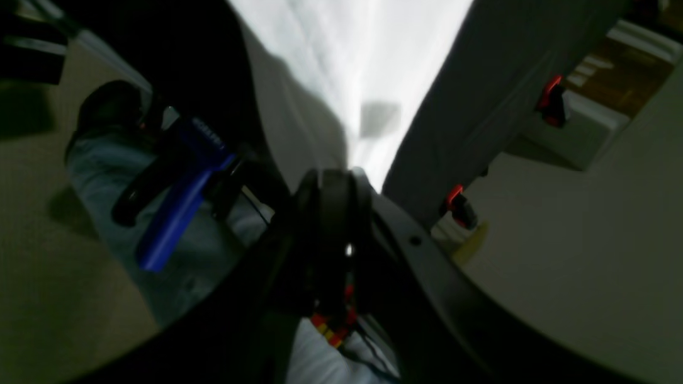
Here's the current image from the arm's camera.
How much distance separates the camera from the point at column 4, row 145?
~75.5 centimetres

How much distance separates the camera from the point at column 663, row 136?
~163.9 centimetres

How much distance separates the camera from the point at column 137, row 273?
~57.4 centimetres

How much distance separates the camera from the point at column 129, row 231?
~61.0 centimetres

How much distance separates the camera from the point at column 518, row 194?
~175.5 centimetres

